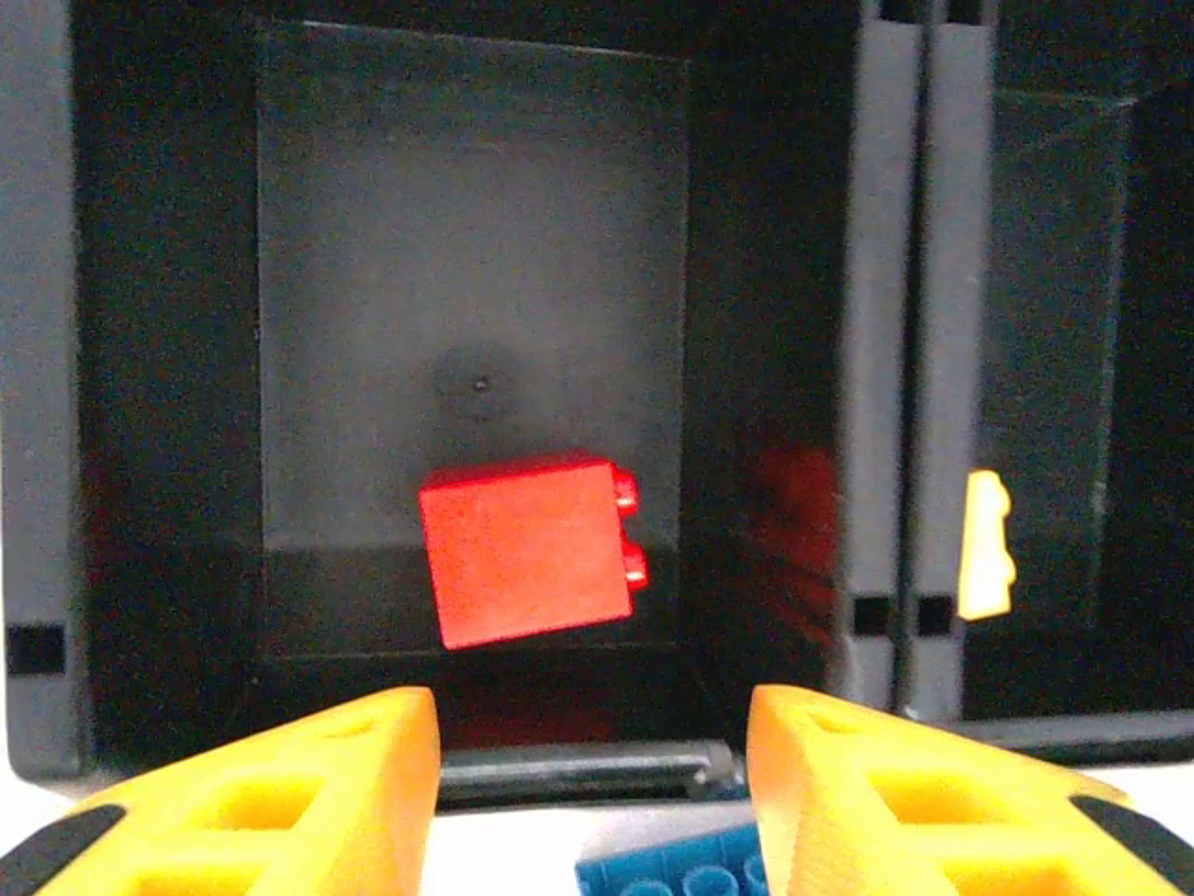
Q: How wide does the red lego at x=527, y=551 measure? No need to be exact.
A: Just about 4 centimetres.
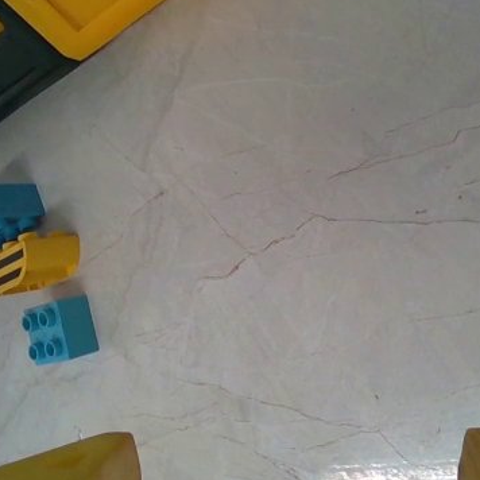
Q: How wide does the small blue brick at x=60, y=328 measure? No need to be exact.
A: Just about 4 centimetres.
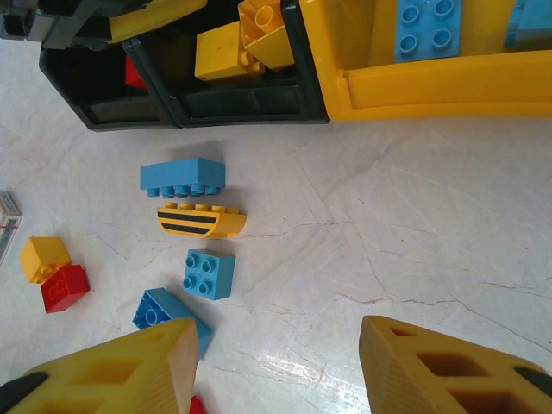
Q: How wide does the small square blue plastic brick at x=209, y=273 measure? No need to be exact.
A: Just about 4 centimetres.
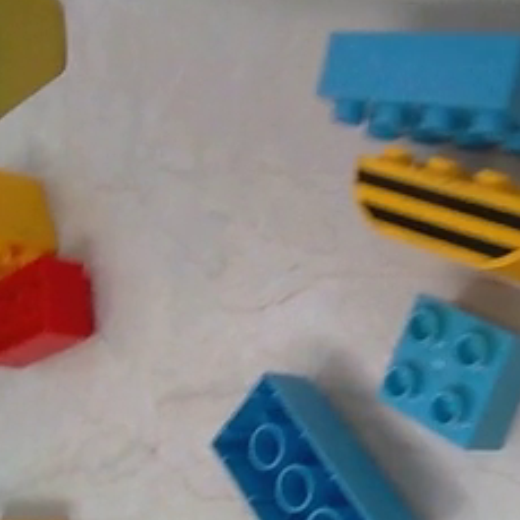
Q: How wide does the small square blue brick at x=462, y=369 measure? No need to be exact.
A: Just about 4 centimetres.
